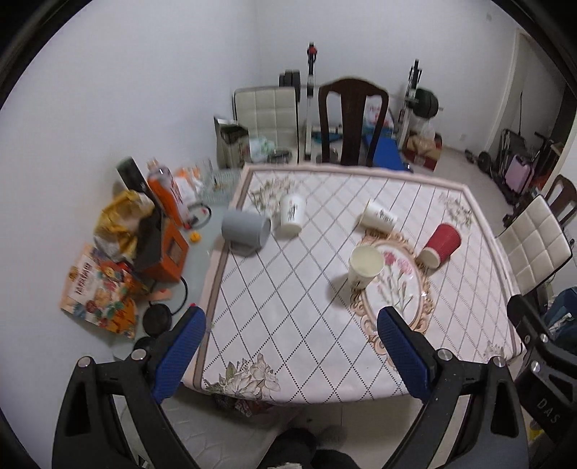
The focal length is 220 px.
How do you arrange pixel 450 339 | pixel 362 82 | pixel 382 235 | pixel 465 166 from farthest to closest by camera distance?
pixel 465 166
pixel 362 82
pixel 382 235
pixel 450 339

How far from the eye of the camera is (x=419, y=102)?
5.024 feet

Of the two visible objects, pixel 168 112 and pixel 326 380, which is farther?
pixel 168 112

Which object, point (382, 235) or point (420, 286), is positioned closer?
point (420, 286)

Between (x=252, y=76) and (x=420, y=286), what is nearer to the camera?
(x=420, y=286)

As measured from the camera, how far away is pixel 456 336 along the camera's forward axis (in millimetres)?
393

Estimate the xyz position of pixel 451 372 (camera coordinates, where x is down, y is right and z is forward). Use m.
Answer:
(0.047, 0.059, 0.054)

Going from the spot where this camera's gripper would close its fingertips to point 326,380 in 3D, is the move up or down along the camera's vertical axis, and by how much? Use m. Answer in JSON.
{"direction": "down", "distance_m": 0.236}

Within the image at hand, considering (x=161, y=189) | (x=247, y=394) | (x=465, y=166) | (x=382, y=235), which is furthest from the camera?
(x=465, y=166)

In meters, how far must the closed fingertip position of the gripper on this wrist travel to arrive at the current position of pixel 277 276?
0.39

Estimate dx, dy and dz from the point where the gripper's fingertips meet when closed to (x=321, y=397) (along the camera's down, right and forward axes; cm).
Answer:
(26.4, 6.2, 22.6)

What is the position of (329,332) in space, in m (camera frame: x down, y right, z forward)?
(0.186, 0.084, 0.435)

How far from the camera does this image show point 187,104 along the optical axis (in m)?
0.72

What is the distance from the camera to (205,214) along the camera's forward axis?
25.69 inches

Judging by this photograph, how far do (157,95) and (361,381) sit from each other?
3.236 ft

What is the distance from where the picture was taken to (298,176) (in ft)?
2.39

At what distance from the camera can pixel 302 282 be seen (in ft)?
1.66

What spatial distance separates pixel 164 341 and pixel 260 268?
1.493 feet

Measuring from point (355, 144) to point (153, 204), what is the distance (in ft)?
3.89

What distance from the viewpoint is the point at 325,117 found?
3.700 ft

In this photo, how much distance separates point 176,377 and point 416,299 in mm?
533

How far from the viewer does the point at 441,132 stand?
204.2 cm

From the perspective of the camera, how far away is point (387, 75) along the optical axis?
1.62 m

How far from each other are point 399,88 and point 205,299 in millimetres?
2572

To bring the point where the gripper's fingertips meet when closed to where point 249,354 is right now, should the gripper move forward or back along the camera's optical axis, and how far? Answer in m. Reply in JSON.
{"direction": "forward", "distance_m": 0.284}

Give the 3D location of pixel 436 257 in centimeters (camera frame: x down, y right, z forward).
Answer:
(3.3, 36.5, 46.4)

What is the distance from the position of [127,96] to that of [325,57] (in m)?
1.98
